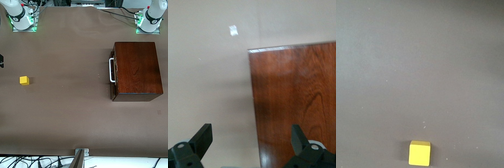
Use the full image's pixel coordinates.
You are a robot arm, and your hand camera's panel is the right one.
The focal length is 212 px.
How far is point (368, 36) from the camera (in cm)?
54.4
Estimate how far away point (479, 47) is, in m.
0.54
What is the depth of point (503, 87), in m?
0.54
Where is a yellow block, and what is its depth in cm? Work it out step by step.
Location: (419, 153)
Edge pixels: (409, 152), (430, 154)
Size in the image = √((430 - 409)² + (154 - 152)²) = 21 px
True size ≈ 5.1 cm
Depth = focal length · true size / size in the image = 212 · 5.1 / 21 = 51.5 cm
